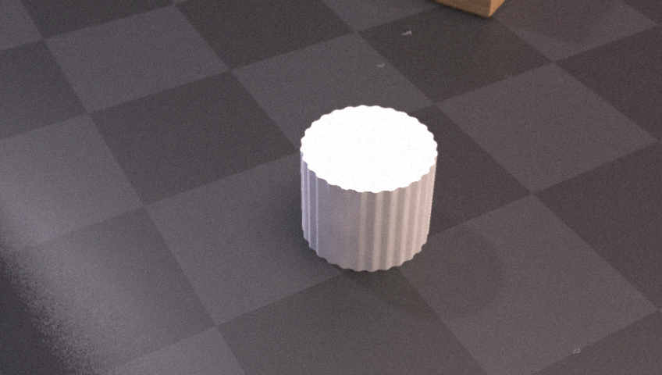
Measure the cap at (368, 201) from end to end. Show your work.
True span ≈ 4.2 cm
Opposite edges: (368, 107), (368, 270)
Apparent span = 270 - 107 = 163 px
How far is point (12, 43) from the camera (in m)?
0.305
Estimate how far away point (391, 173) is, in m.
0.214
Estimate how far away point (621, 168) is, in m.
0.258
